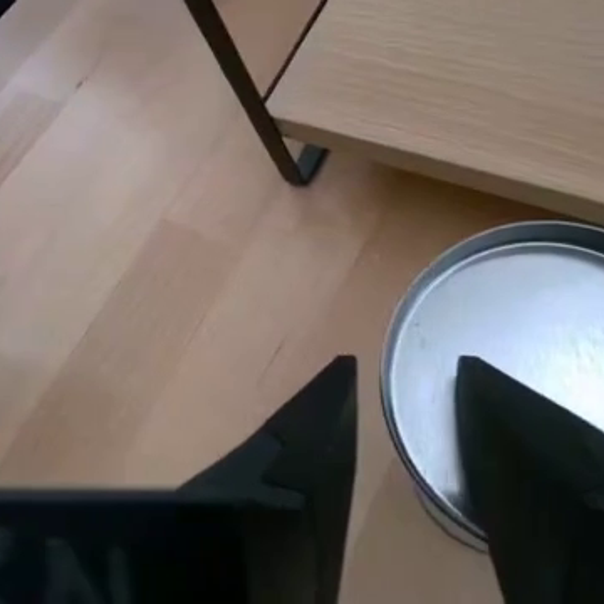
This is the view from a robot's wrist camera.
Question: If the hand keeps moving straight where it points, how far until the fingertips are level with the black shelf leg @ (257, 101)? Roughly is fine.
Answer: Roughly 12 cm.

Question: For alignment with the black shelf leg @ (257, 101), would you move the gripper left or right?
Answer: Easy: left.

